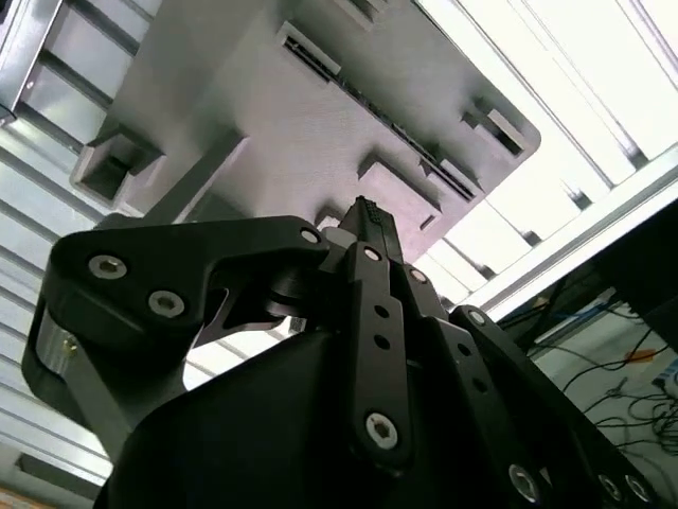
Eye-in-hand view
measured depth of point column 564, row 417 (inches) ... 3.6
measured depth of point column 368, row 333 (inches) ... 3.3
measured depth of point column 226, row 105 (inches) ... 9.8
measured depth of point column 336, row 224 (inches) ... 10.9
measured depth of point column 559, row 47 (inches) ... 9.0
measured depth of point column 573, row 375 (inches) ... 53.0
